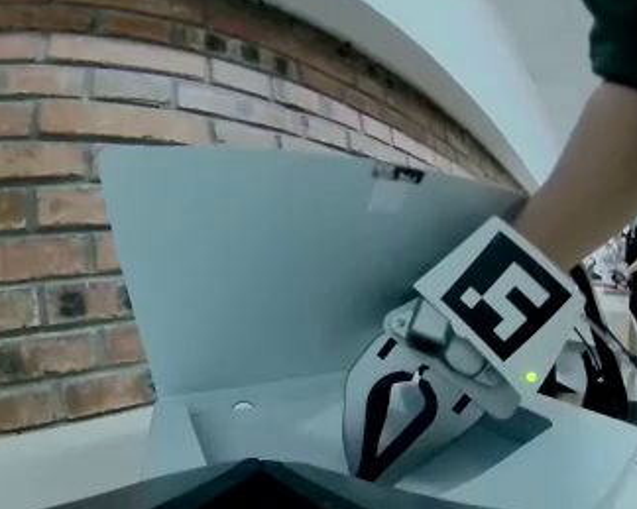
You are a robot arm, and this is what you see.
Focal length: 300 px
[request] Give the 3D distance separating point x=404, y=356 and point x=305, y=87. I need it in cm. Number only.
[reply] 55.0
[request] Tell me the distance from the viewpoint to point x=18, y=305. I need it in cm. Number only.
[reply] 22.3
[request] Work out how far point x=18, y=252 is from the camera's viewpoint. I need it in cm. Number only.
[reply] 23.2
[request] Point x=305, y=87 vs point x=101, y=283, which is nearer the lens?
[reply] point x=101, y=283
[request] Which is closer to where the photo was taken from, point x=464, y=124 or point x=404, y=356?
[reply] point x=404, y=356
